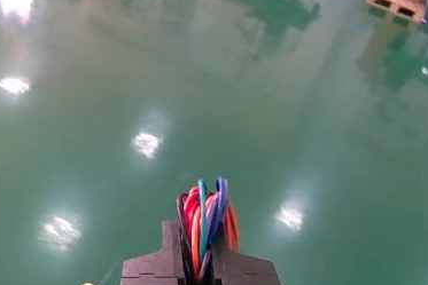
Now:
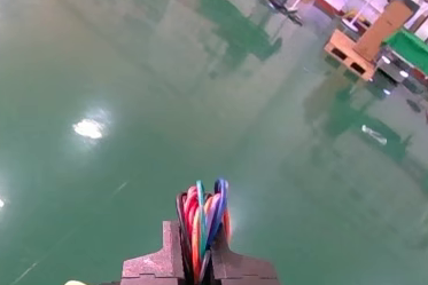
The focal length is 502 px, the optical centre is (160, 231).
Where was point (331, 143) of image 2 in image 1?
[394, 96]
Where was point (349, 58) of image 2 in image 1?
[395, 4]
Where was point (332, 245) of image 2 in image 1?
[414, 197]
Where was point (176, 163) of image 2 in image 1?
[234, 148]
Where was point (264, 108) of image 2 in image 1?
[314, 76]
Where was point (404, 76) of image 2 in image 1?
out of view
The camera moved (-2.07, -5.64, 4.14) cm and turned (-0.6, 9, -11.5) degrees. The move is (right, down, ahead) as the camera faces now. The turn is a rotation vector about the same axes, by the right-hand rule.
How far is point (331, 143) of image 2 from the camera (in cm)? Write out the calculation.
Same point in image 1: (394, 96)
Lens distortion: small
Corrected for the turn = (394, 96) rotated by (0.6, -9, 11.5) degrees = (326, 138)
Disparity in x = 326 − 331 = -5 px, too small to triangulate
Depth by eye ≈ 352.3 cm
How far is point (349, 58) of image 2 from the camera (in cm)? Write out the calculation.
Same point in image 1: (395, 4)
Lens distortion: small
Corrected for the turn = (395, 4) rotated by (0.6, -9, 11.5) degrees = (344, 53)
Disparity in x = 344 − 349 = -5 px, too small to triangulate
Depth by eye ≈ 506.8 cm
